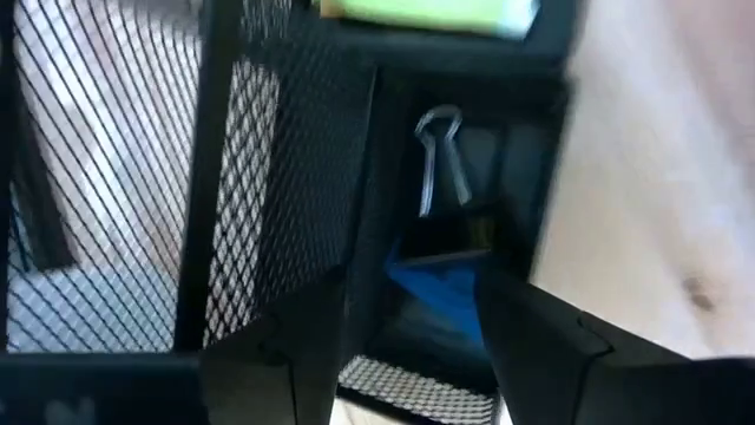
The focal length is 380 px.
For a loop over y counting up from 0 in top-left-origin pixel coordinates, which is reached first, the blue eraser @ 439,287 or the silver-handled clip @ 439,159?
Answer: the silver-handled clip
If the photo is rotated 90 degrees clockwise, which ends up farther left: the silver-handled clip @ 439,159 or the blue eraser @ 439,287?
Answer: the blue eraser
